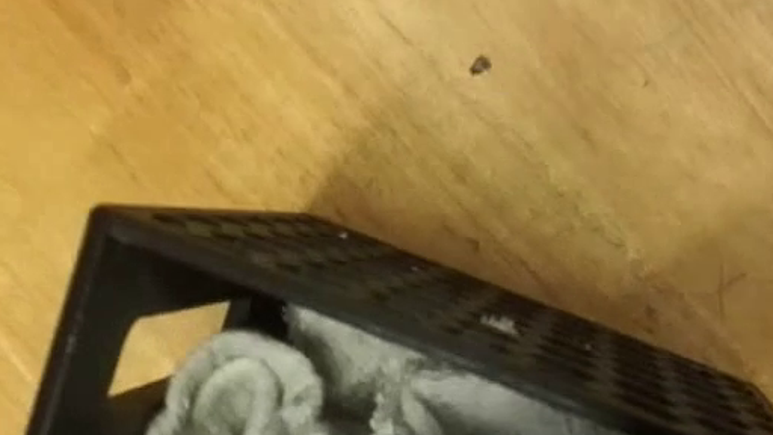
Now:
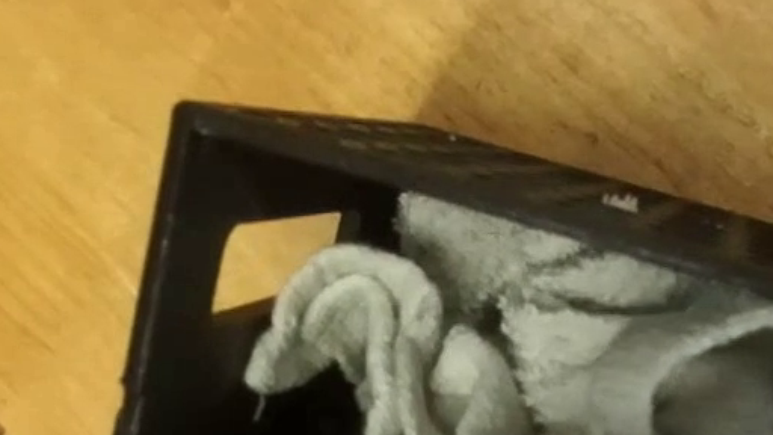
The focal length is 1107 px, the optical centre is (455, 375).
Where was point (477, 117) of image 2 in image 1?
[367, 213]
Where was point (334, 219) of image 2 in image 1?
[225, 307]
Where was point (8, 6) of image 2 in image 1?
out of view
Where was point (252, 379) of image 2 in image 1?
out of view
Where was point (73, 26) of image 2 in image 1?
out of view
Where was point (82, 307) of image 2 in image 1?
out of view
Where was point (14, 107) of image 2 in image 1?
out of view
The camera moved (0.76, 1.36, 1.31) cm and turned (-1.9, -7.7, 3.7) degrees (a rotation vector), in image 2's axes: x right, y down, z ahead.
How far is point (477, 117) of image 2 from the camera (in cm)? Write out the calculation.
In image 1: (367, 213)
Lens distortion: small
Corrected for the turn = (367, 213) rotated by (1.9, 7.7, -3.7) degrees = (504, 177)
Parallax in y = 177 - 117 = 60 px
Pixels from centre = 177 - 375 = -198 px
Depth = (focal length · move down - pixels from centre · move ahead) / parallax = (1107 · 1.36 - (-198) · 1.31) / 60 = (1505.52 - (-259.38)) / 60 = 1764.9 / 60 = 29.4 cm
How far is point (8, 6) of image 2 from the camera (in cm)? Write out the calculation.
In image 1: out of view, so can't triangulate
Estimated depth ≈ 32.4 cm
